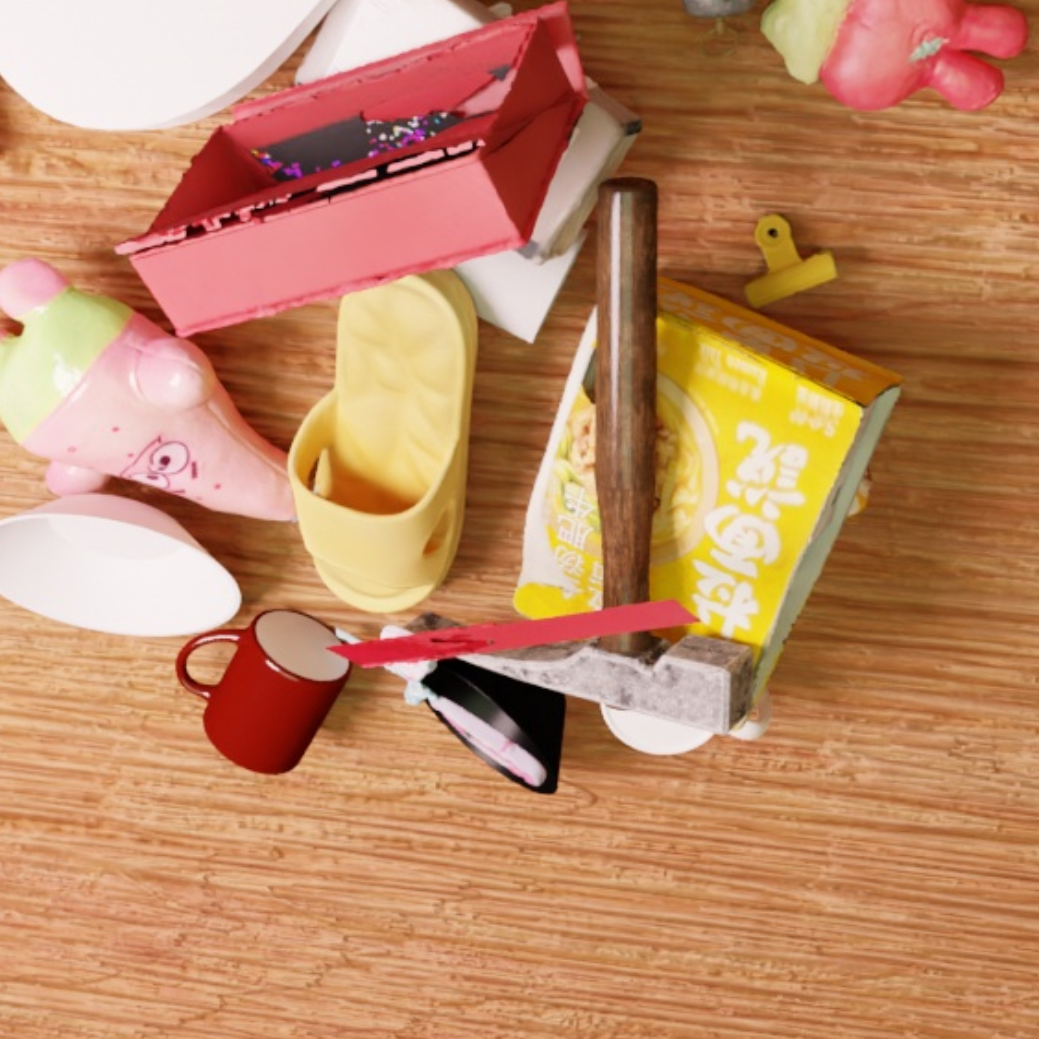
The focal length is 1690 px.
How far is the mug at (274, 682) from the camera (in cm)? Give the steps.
Endpoints: (175, 670), (352, 670)
Real span ~ 11.7 cm
Span in the image = 352 - 175 = 177 px
Distance from the camera = focal length * real span / span in the image = 1690 * 11.7 / 177 = 111.7 cm
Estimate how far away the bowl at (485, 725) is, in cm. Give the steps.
Endpoints: (424, 699), (562, 747)
Real span ~ 9.4 cm
Span in the image = sqrt((562 - 424)**2 + (747 - 699)**2) = 146 px
Distance from the camera = focal length * real span / span in the image = 1690 * 9.4 / 146 = 108.8 cm
